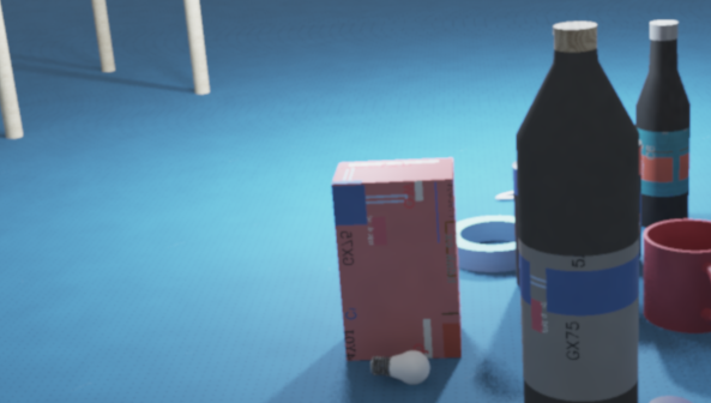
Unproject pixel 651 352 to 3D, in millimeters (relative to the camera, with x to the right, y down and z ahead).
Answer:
(260, 132, 948)

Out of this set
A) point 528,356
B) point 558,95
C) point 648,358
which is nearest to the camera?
point 558,95

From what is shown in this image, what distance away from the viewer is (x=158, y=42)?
268.2 cm

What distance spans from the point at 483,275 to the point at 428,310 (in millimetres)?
200

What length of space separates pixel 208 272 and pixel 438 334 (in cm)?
34.3

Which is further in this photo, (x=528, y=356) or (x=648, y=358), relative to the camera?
(x=648, y=358)

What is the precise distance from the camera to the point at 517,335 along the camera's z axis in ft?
3.28

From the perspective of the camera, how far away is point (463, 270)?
1.16 meters

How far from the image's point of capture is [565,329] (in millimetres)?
784

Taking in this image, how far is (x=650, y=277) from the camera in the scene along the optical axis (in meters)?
0.99

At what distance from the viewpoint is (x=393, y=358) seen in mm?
925

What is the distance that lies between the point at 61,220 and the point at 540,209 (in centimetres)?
83.3

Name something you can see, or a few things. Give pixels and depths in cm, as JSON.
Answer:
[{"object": "bulb", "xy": [402, 367], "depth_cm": 91.5}, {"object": "box", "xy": [398, 258], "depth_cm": 94.0}]

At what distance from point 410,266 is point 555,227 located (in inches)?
8.13

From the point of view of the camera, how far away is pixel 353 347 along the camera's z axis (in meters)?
0.97

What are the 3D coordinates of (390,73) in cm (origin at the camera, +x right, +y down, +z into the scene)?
(6.9, -25.2, 213.3)

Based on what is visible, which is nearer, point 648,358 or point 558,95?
point 558,95

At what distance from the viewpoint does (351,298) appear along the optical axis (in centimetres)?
95.7
